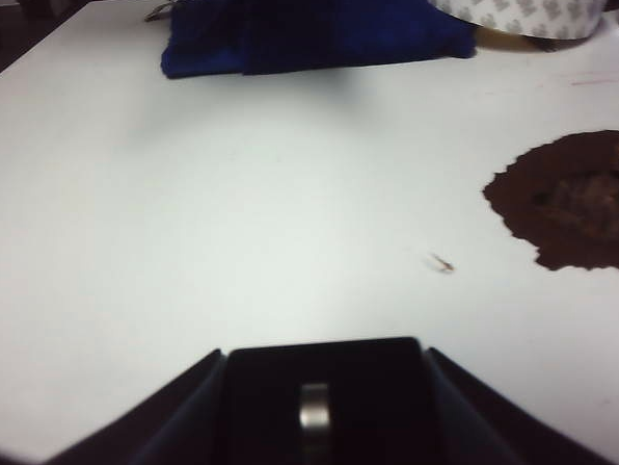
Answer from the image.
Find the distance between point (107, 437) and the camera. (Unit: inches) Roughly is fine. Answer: 3 inches
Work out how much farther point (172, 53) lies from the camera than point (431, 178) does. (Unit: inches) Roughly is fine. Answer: 4 inches
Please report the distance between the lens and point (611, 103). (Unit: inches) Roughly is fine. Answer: 10 inches
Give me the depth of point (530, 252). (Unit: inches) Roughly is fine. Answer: 7 inches
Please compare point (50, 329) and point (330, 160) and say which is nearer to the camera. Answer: Point (50, 329)
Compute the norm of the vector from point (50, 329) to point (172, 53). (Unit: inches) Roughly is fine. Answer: 9 inches
